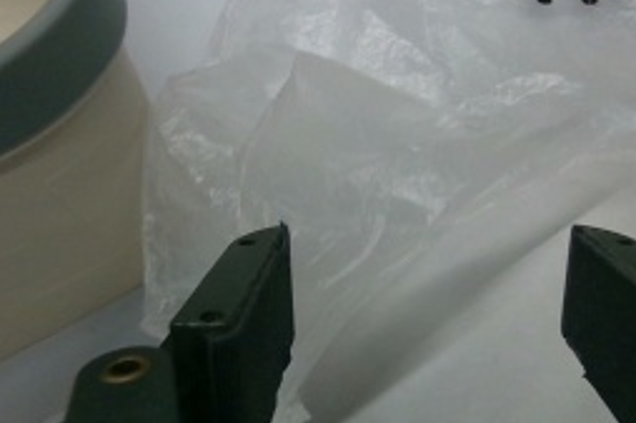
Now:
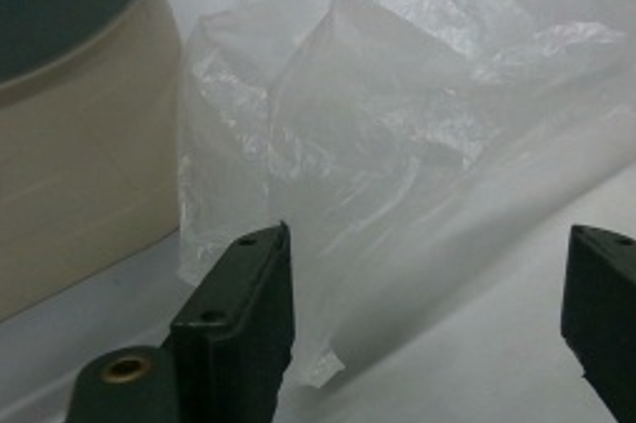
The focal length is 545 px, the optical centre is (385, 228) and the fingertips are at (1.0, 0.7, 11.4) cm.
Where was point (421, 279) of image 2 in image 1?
[389, 331]
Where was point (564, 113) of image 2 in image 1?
[525, 165]
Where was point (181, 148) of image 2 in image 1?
[146, 206]
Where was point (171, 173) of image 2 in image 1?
[136, 232]
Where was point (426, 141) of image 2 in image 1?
[392, 198]
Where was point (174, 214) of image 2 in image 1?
[137, 270]
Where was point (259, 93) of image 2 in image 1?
[225, 151]
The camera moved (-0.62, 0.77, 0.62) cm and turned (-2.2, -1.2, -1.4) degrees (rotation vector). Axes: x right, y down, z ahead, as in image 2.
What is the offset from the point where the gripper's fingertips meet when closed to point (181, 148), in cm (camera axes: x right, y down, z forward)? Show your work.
Match in image 1: (146, 206)
Lens distortion: small
Without the rotation = (146, 206) rotated by (2.2, 1.2, 1.4) degrees = (160, 180)
Shift in y = 180 - 148 = 32 px
Pixels from centre = 180 - 228 = -48 px
Depth = (focal length * move down - pixels from centre * move ahead) / shift = (545 * 0.77 - (-48) * 0.62) / 32 = (419.65 - (-29.76)) / 32 = 449.41 / 32 = 14.0 cm
Right of the camera = (x - centre x) * depth / focal length = (181 - 385) * 14.0 / 545 = -5.2 cm
Down from the camera = (y - centre y) * depth / focal length = (148 - 228) * 14.0 / 545 = -2.1 cm
From the fingertips = (right, down, depth) - fingertips = (-5.2, -2.1, 14.0) - (1.0, 0.7, 11.4) = (-6.2, -2.8, 2.6) cm
Is that point where the fingertips would close? no
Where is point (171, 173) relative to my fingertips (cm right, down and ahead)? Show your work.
Match in image 1: (136, 232)
Lens distortion: small
Without the rotation = (136, 232) rotated by (2.2, 1.2, 1.4) degrees = (150, 205)
Shift in y = 205 - 173 = 32 px
Pixels from centre = 205 - 228 = -23 px
Depth = (focal length * move down - pixels from centre * move ahead) / shift = (545 * 0.77 - (-23) * 0.62) / 32 = (419.65 - (-14.26)) / 32 = 433.91 / 32 = 13.6 cm
Right of the camera = (x - centre x) * depth / focal length = (171 - 385) * 13.6 / 545 = -5.3 cm
Down from the camera = (y - centre y) * depth / focal length = (173 - 228) * 13.6 / 545 = -1.4 cm
From the fingertips = (right, down, depth) - fingertips = (-5.3, -1.4, 13.6) - (1.0, 0.7, 11.4) = (-6.3, -2.1, 2.2) cm
Is that point where the fingertips would close? no
